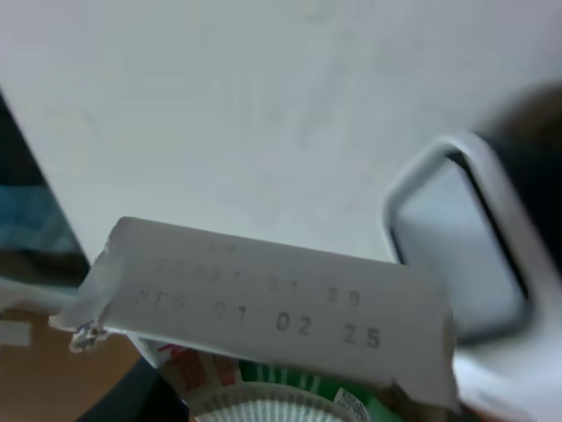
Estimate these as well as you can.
Query: quick q: the printed date at (266, 311) under 10 cm from the cam? Answer in JSON.
Result: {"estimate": true}
Query: Compute the norm of the vector from the printed date at (266, 311) to pixel (362, 292). Measure in centimetres. Answer in JSON.
Result: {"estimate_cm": 1.9}
Query: What's farther from the viewpoint: pixel (273, 157) or pixel (397, 311)? Answer in JSON.
Result: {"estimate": "pixel (273, 157)"}
